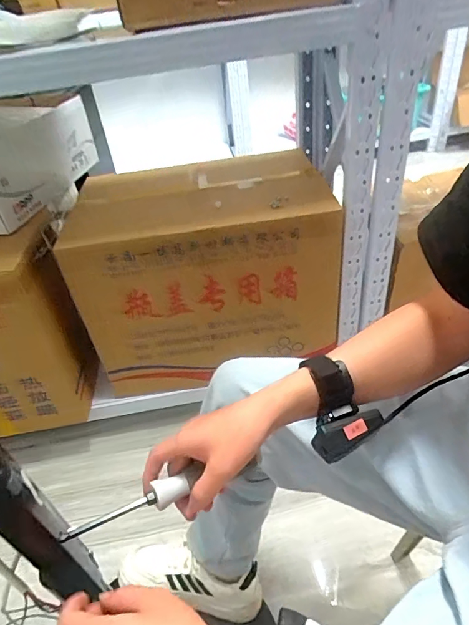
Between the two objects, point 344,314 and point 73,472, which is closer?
point 344,314

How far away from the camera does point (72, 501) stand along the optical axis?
1.073m

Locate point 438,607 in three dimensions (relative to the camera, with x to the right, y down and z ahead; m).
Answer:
(0.183, 0.264, 0.374)

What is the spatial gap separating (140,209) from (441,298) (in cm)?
86.9

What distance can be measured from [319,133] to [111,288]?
2.241 feet

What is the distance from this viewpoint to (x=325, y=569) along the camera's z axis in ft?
2.859

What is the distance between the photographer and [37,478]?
1124mm

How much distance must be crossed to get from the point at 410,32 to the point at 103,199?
0.736m

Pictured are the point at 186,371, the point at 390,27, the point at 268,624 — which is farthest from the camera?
the point at 186,371

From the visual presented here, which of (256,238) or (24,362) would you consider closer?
(256,238)

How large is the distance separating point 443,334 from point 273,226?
1.589ft

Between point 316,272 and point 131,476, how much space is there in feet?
2.399

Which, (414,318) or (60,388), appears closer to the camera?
(414,318)

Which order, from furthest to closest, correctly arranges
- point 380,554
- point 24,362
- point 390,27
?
point 24,362, point 380,554, point 390,27

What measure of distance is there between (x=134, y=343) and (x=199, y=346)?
161 mm

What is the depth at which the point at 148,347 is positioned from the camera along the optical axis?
3.453 ft

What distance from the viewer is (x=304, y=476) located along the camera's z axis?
1.816 ft

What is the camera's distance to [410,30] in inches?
24.95

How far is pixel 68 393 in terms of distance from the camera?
107.7 cm

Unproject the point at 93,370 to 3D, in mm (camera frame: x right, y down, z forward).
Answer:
(-361, 148, 1072)

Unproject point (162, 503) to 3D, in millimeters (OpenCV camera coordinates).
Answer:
(-66, 176, 383)

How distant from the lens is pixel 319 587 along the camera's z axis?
0.852 metres

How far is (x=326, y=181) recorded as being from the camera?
3.239 feet
